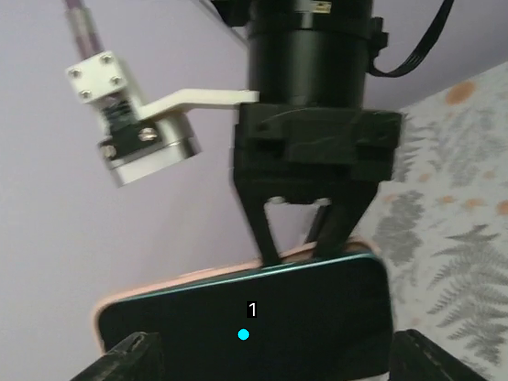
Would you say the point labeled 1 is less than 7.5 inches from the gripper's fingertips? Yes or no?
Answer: yes
